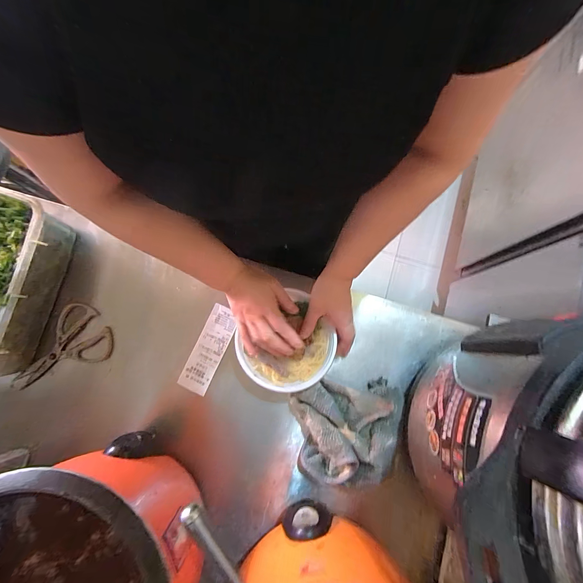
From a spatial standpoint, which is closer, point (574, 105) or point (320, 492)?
point (320, 492)

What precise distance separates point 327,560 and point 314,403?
189 millimetres

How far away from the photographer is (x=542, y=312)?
659mm

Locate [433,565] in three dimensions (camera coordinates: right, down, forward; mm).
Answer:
(221, 427, 463)

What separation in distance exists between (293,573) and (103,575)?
0.207 m

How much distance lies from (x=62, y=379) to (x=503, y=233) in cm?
116.6

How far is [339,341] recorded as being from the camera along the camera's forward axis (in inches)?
19.44

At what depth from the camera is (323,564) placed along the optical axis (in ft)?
1.130

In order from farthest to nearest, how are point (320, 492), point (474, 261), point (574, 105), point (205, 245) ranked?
point (474, 261) > point (574, 105) > point (320, 492) > point (205, 245)

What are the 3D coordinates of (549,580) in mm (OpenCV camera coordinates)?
(191, 214, 220)

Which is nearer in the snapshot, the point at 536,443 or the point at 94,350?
the point at 536,443

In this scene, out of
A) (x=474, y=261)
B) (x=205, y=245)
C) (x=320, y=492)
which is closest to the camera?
(x=205, y=245)

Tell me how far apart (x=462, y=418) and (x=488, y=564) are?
13.0 centimetres

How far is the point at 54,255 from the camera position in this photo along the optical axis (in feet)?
1.694

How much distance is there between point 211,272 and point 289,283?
0.170 m

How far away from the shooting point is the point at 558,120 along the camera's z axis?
0.781m

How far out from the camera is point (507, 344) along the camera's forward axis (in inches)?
13.78

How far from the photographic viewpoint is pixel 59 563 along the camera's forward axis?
1.060ft

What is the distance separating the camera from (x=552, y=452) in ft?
0.745

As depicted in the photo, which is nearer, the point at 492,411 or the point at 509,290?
the point at 492,411

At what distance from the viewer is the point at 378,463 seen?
44.9cm

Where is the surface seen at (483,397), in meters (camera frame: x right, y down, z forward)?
(0.206, 0.114, 0.319)

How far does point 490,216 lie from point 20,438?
132.4 centimetres
